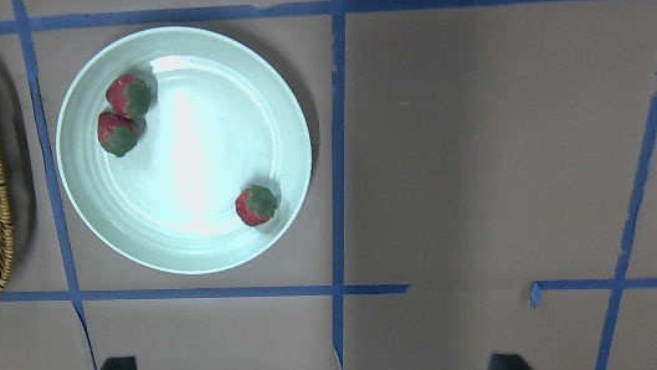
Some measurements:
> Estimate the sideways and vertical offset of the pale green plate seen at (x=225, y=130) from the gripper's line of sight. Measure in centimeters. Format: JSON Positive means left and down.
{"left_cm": 5.3, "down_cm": -5.2}
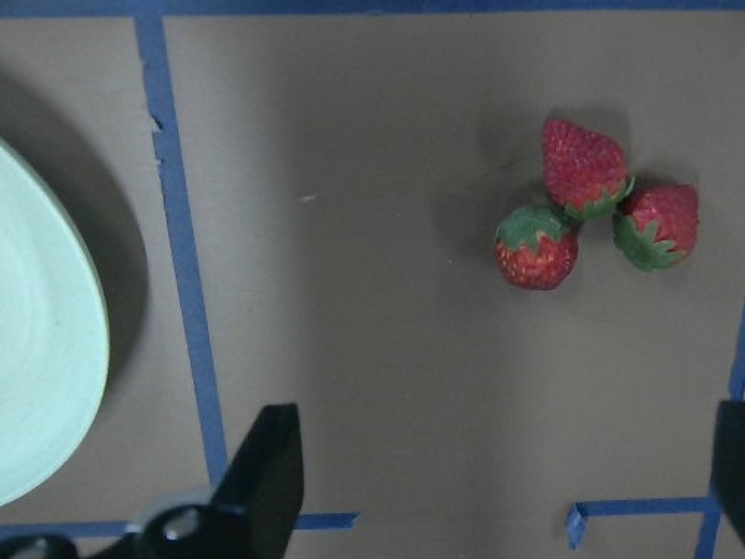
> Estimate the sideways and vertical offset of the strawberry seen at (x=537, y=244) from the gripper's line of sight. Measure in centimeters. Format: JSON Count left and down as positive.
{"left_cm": -1.6, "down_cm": -2.3}
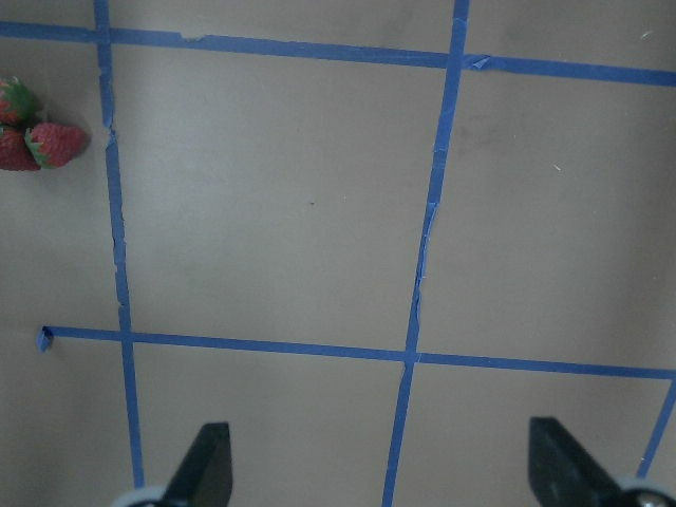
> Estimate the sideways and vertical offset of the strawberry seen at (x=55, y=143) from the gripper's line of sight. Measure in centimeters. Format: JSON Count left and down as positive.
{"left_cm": 21.4, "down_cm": -11.7}
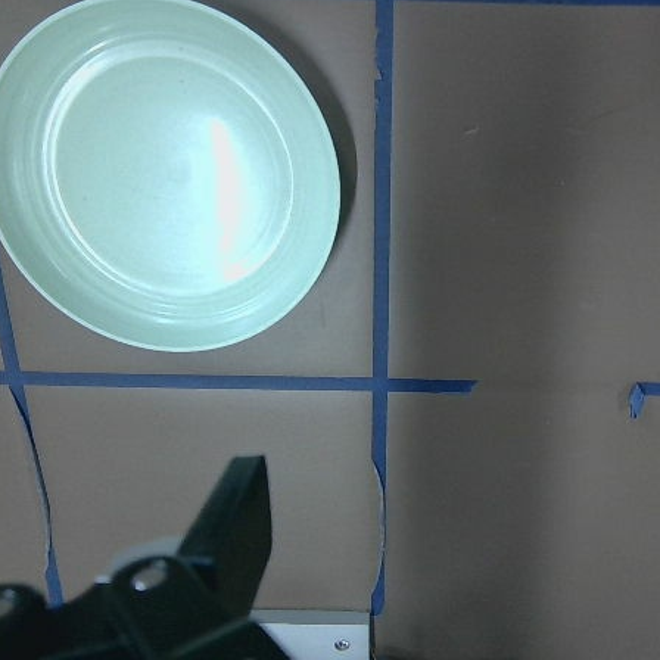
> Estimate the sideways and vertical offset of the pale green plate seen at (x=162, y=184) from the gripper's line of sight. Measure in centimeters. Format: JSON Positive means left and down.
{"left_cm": 16.9, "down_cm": -5.7}
